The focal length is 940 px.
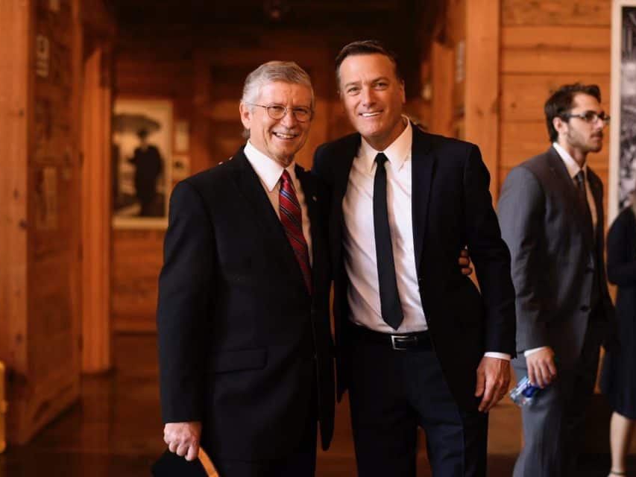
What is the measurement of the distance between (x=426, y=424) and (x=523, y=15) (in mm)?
2842

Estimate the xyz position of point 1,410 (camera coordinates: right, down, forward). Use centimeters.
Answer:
(-163, 88, 486)

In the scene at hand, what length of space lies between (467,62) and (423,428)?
262cm

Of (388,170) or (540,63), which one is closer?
(388,170)

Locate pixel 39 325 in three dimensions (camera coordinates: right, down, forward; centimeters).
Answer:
(-157, 49, 532)

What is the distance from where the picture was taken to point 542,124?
4.78 m

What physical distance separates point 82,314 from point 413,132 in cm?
462

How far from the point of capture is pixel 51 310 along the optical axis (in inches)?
217

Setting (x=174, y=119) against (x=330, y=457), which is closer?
(x=330, y=457)

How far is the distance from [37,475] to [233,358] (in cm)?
258

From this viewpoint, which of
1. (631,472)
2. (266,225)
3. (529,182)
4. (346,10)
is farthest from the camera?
(346,10)

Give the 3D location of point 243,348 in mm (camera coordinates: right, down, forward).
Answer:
(-186, 274, 2351)

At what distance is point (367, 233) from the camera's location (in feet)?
8.46

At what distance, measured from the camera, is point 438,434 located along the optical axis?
101 inches

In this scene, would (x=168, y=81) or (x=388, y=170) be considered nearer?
(x=388, y=170)

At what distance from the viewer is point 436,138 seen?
2627mm

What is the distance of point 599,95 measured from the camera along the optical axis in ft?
11.1

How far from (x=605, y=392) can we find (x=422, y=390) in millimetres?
1980

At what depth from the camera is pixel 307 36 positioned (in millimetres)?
8860

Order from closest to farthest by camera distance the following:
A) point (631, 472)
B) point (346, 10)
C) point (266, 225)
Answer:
point (266, 225)
point (631, 472)
point (346, 10)

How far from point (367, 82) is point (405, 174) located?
28 cm

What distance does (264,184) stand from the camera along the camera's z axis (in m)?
2.45

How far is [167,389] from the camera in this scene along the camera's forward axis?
2311mm
